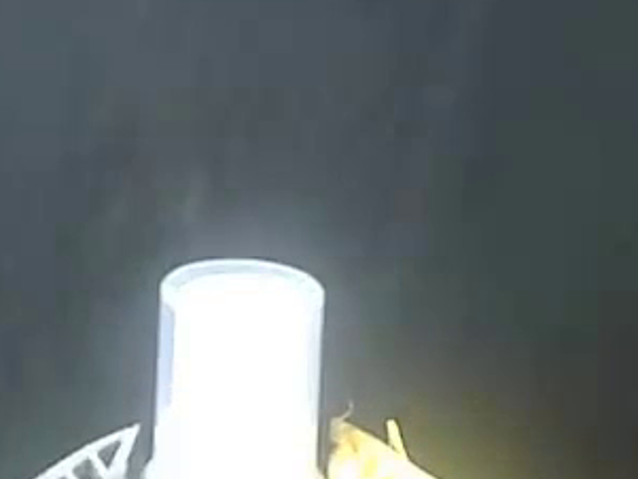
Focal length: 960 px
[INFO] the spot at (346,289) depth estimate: 0.349 m
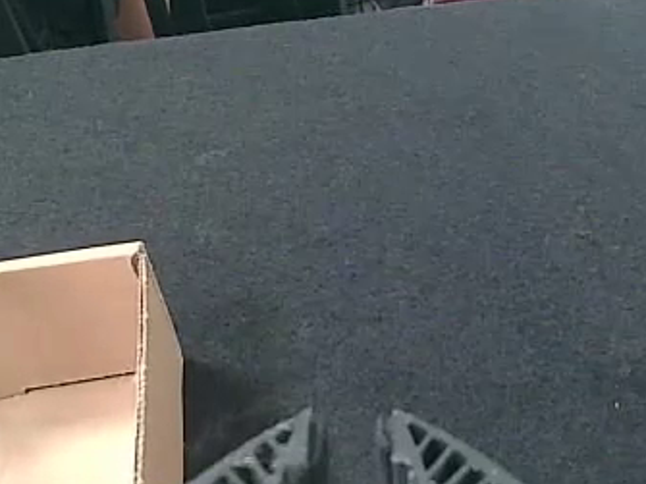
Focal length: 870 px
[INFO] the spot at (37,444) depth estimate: 0.268 m
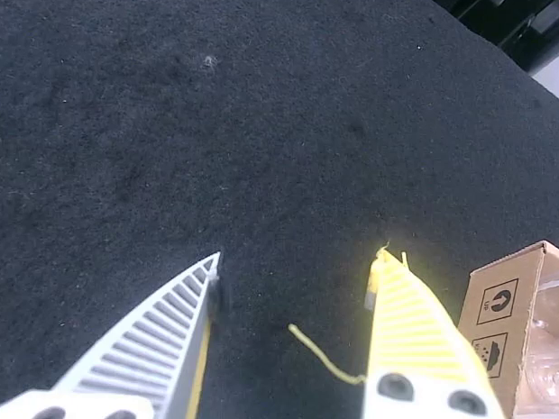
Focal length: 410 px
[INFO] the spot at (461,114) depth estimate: 0.318 m
